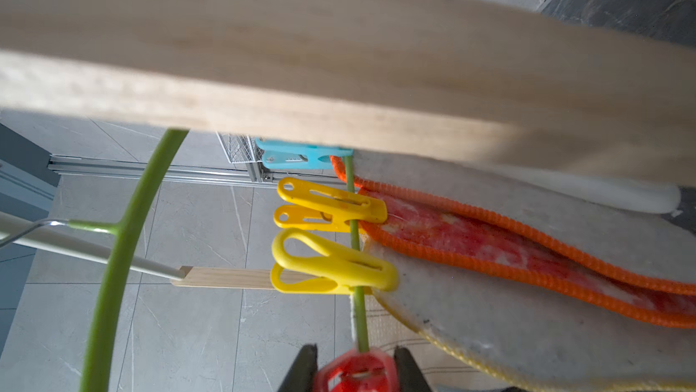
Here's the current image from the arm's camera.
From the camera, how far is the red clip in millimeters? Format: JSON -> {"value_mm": 104}
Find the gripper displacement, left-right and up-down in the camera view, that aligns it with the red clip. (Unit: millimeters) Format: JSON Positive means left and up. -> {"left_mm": -2, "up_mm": -12}
